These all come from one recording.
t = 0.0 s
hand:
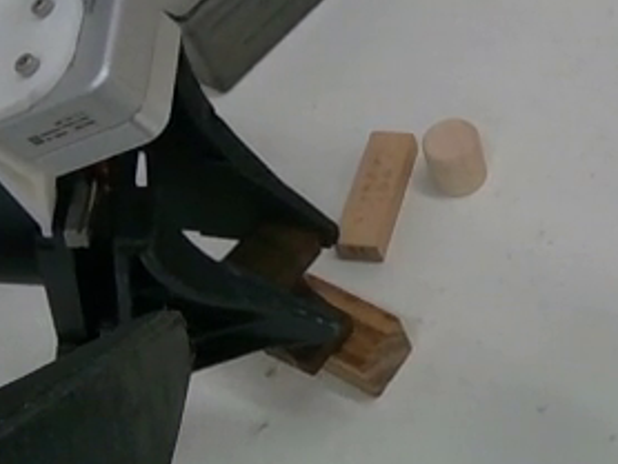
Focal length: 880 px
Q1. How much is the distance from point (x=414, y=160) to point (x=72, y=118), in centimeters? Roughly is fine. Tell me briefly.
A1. Around 27 cm, point to point.

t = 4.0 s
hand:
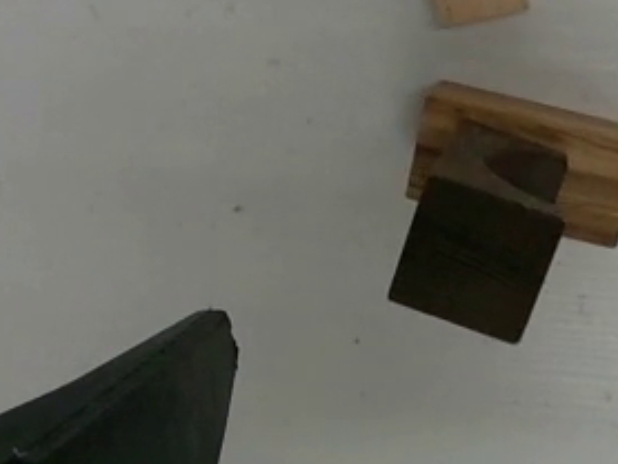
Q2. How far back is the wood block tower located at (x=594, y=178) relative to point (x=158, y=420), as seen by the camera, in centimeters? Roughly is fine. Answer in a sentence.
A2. It's 10 cm farther away.

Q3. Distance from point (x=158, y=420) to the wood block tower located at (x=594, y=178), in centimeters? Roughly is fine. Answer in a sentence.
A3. It comes to 14 cm.

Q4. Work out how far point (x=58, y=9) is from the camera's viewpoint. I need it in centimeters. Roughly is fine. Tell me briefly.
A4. About 28 cm from the camera.

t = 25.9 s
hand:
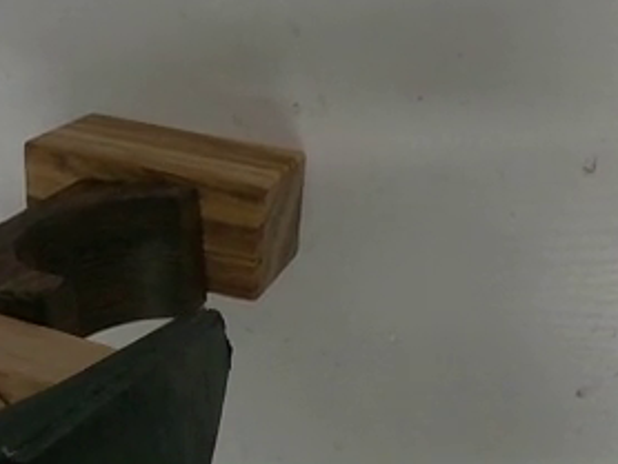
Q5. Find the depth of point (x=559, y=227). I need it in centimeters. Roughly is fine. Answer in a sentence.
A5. It's 21 cm away.

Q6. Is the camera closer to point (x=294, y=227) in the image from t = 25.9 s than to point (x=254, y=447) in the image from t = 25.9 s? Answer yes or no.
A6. Yes

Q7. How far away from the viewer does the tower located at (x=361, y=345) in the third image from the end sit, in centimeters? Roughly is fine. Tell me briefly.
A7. Depth: 39 cm.

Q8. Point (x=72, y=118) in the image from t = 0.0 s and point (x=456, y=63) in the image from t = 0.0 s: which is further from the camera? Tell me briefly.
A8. Point (x=456, y=63) in the image from t = 0.0 s, by depth.

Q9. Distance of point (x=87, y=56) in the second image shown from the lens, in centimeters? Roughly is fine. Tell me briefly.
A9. Roughly 28 cm.

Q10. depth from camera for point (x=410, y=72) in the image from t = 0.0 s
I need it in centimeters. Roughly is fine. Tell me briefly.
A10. 52 cm or so.

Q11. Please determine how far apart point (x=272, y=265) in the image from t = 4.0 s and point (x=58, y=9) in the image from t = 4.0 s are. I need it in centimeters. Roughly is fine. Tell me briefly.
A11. About 10 cm, straight-line.

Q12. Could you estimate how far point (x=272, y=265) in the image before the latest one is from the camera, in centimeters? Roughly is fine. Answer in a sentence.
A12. That's 29 cm.

